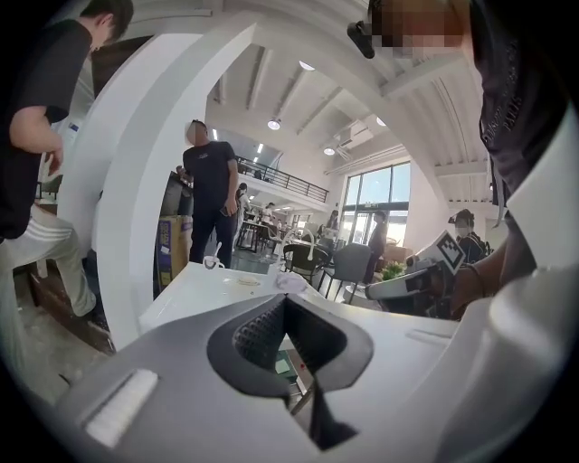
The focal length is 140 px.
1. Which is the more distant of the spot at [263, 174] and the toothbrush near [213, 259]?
spot at [263, 174]
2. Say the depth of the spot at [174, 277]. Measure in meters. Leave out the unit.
0.84
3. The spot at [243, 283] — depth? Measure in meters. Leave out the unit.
0.62
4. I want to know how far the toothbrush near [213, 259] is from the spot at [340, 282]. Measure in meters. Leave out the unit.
1.68
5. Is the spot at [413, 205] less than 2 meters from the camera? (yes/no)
no
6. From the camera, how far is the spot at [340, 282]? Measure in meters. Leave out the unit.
1.74
